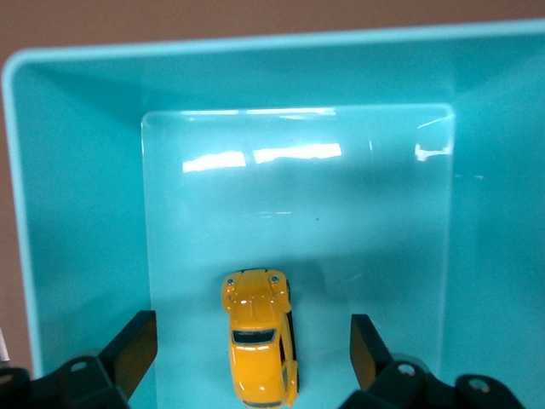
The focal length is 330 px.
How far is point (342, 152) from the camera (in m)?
0.23
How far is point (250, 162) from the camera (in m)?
0.24
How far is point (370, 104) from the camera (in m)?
0.22
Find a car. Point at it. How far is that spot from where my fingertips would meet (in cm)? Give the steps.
Where the fingertips would meet: at (254, 333), depth ≈ 16.4 cm
Car: at (259, 341), depth ≈ 22.0 cm
Ahead = object depth − fingertip depth = 22.0 − 16.4 = 5.6 cm
Right of the fingertips ≈ 0.0 cm
Down from the fingertips ≈ 2.7 cm
Total distance = √(ahead² + right² + down²) = √(5.6² + 0.0² + 2.7²) = 6.2 cm
